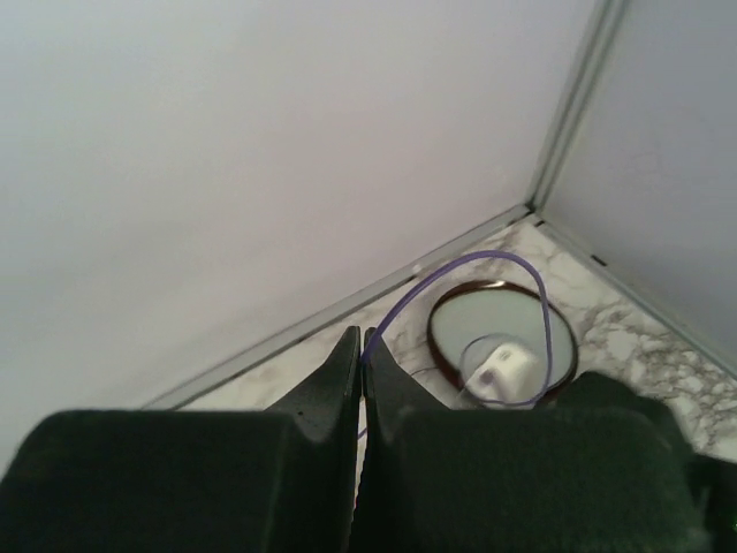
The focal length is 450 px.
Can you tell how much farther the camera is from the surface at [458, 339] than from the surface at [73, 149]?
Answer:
about 0.278 m
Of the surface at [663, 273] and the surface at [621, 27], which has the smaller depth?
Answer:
the surface at [621, 27]
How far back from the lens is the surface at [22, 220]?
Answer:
about 0.352 m
